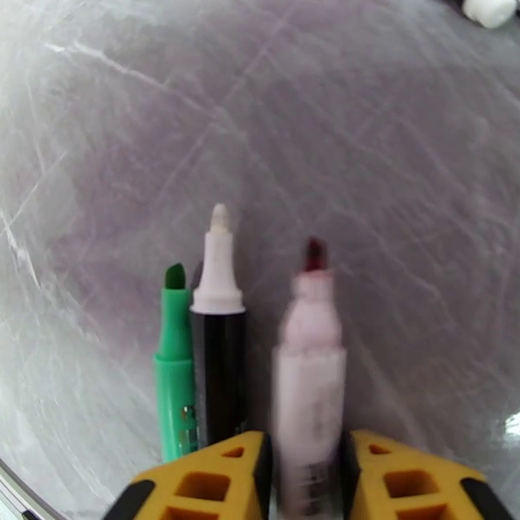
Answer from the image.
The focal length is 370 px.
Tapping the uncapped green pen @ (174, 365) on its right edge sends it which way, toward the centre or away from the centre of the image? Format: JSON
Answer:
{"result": "away from the centre"}
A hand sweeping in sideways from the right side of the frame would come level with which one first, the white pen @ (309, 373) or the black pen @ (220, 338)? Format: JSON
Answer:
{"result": "the white pen"}
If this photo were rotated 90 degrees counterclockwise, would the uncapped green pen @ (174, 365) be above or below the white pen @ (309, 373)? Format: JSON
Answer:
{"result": "below"}
